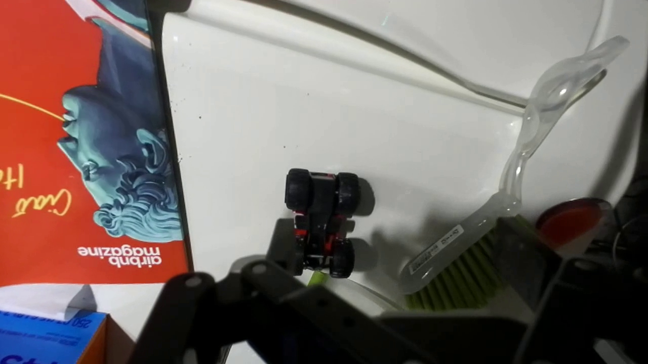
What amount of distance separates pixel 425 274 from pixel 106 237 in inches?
10.60

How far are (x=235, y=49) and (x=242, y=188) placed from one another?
10.7 centimetres

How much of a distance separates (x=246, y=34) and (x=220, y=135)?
7.6cm

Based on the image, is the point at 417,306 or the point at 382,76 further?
the point at 417,306

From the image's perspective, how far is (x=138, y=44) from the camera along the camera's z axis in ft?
0.82

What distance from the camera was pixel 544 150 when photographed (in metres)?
0.30

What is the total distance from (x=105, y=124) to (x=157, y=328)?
23.1 cm

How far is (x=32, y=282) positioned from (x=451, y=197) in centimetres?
37.1

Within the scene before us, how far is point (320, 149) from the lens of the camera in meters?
0.29

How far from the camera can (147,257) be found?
1.052 feet

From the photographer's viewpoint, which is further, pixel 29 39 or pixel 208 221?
pixel 208 221

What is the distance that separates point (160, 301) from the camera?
98 millimetres

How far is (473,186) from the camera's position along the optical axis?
0.32 m

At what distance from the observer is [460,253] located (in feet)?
1.02

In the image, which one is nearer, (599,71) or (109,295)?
(599,71)

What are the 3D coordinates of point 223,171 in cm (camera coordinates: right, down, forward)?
(-8.3, -1.1, 29.7)

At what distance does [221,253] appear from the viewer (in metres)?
0.33

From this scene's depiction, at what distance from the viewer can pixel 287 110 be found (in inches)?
10.98

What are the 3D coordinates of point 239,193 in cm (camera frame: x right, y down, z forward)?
(-7.2, 0.8, 30.6)

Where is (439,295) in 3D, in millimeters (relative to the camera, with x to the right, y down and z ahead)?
(96, 95, 317)

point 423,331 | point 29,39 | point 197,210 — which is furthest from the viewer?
point 197,210

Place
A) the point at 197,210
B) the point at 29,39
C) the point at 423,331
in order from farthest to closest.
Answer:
the point at 197,210
the point at 29,39
the point at 423,331

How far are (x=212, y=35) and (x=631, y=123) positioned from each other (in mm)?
338
